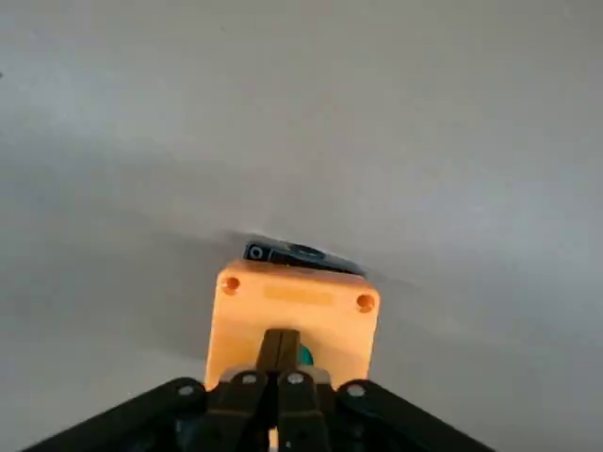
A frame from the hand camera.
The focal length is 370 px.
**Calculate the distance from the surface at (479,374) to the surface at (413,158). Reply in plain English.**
I'd say 5.9 in.

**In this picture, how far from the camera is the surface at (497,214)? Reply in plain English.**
Somewhere near 9.1 in.

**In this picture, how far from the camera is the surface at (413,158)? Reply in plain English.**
The depth is 8.9 in.

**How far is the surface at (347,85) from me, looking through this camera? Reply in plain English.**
Close to 8.7 in.

